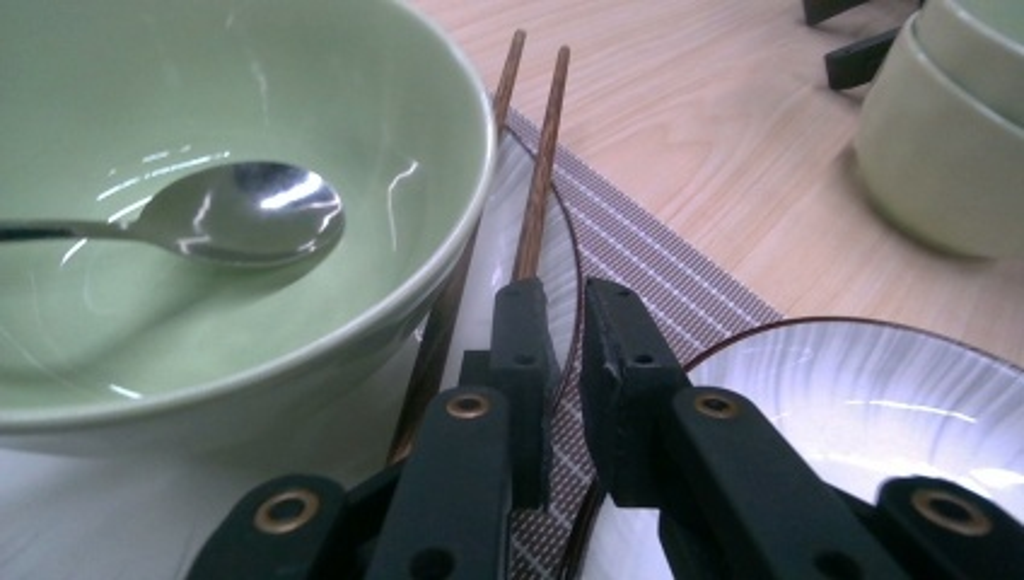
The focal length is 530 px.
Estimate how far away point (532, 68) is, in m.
0.258
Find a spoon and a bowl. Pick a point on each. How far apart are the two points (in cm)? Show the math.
Spoon: pixel (247, 213), depth ≈ 13.8 cm
Bowl: pixel (935, 146), depth ≈ 19.8 cm
Gap in the image plane ≈ 23.4 cm
Depth gap = 19.8 − 13.8 = 6.0 cm
Straight-line distance = √(gap in the image plane² + depth gap²) = √(23.4² + 6.0²) = 24.2 cm
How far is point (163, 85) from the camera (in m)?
0.137
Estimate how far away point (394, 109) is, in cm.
14.0
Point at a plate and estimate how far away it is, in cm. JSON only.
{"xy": [107, 518], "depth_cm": 11.7}
